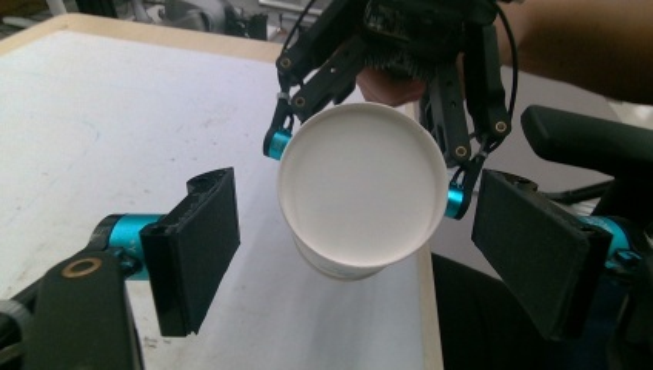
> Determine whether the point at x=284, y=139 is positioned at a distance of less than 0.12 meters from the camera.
no
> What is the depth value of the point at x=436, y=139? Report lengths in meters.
about 0.173 meters
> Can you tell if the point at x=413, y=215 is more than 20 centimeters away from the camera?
no
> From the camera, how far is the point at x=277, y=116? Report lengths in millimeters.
about 169 millimeters
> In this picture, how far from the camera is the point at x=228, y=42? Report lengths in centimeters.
about 52.3 centimeters
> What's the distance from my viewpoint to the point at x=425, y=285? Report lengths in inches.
about 9.5 inches
